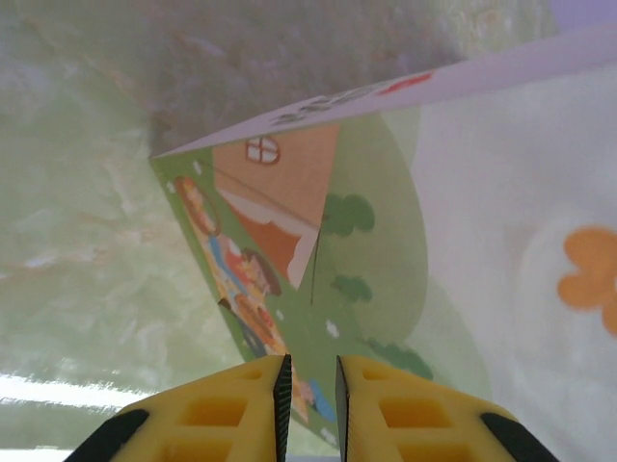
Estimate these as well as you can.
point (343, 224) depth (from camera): 12.7 cm
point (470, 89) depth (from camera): 8.1 cm
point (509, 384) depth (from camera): 10.2 cm
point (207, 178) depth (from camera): 19.2 cm
